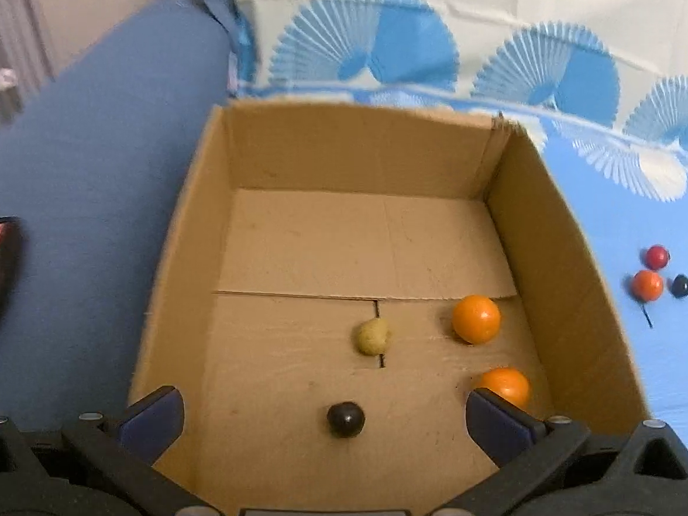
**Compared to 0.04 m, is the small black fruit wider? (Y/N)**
N

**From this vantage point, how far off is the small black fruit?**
The camera is 0.278 m from the small black fruit.

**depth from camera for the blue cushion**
0.274 m, roughly.

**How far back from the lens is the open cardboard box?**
Somewhere near 0.260 m.

